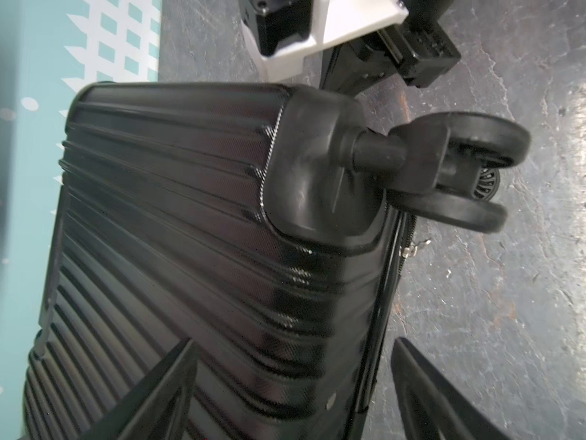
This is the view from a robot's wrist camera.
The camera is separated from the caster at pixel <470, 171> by 11.3 centimeters.
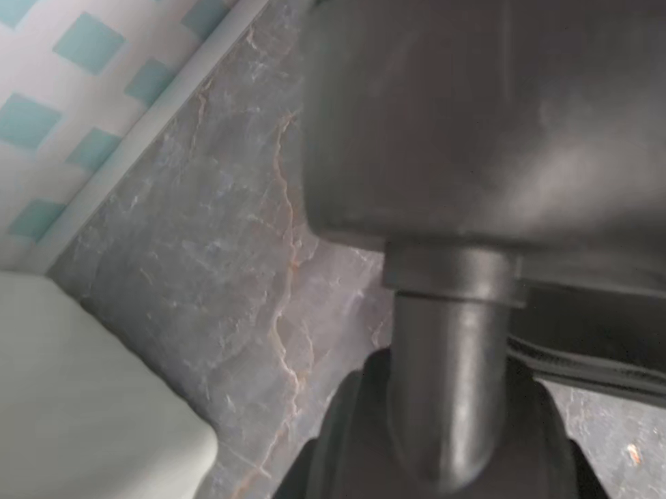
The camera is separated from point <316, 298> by 27.8 centimeters.
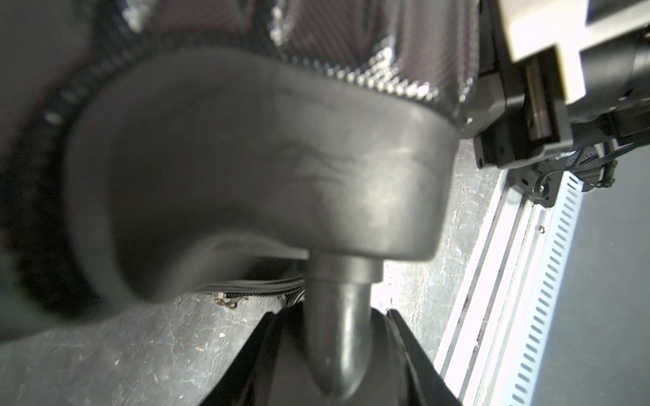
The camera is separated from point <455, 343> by 26.1 centimeters.
